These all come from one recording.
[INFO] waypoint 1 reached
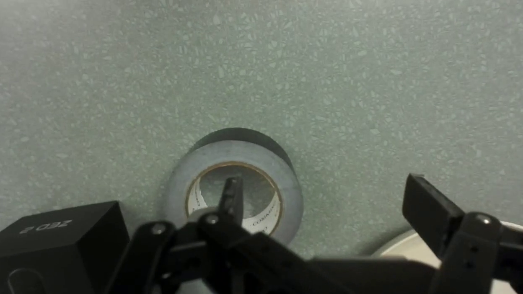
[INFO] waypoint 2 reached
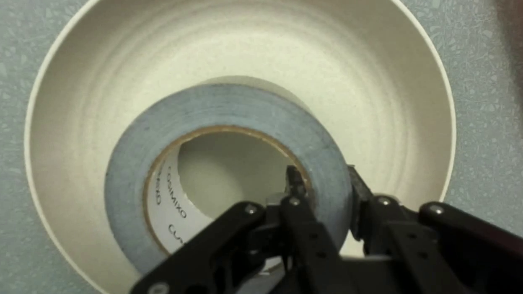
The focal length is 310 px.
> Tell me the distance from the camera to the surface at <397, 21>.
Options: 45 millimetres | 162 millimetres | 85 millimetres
162 millimetres
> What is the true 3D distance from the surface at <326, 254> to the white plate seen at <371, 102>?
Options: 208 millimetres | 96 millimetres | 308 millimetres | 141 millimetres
141 millimetres
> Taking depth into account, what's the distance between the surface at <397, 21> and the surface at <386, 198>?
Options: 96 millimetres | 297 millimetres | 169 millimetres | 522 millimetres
96 millimetres
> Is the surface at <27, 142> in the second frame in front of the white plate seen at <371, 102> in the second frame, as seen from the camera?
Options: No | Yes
Yes
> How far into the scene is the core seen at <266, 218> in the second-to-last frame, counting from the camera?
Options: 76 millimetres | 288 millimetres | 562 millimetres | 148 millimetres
288 millimetres
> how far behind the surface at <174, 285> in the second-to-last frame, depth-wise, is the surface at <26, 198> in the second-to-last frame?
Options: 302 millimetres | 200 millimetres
200 millimetres
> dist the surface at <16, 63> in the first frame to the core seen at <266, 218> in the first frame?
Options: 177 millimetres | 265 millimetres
265 millimetres
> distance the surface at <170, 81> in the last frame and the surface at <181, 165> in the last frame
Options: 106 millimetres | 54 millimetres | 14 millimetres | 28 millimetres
54 millimetres
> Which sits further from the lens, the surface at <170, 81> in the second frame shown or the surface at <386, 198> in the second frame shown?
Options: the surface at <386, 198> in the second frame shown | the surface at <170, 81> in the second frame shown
the surface at <170, 81> in the second frame shown
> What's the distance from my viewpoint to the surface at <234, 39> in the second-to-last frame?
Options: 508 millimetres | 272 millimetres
272 millimetres
